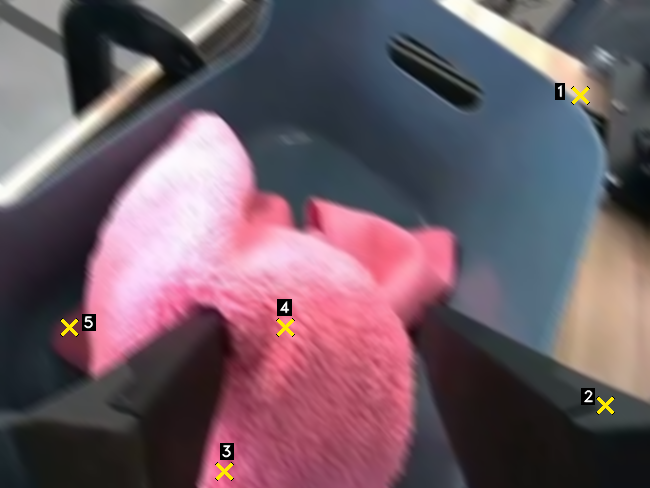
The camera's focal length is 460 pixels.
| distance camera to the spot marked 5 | 20.0 centimetres. |
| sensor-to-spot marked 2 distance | 6.4 centimetres. |
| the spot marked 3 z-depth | 10.1 centimetres. |
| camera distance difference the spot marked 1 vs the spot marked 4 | 35.5 centimetres. |
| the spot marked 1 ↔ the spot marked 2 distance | 47.1 centimetres. |
